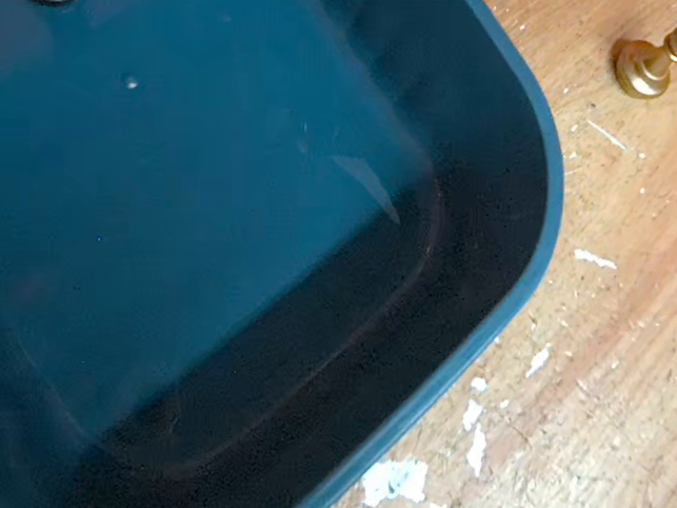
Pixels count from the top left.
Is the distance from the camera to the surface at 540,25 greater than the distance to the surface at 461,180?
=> yep
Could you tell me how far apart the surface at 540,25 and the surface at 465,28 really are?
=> 9.4 cm
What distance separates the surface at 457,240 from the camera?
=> 23.7 cm
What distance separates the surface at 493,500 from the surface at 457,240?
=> 8.1 cm
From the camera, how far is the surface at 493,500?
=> 24.2 cm
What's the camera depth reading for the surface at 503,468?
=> 24.5 cm
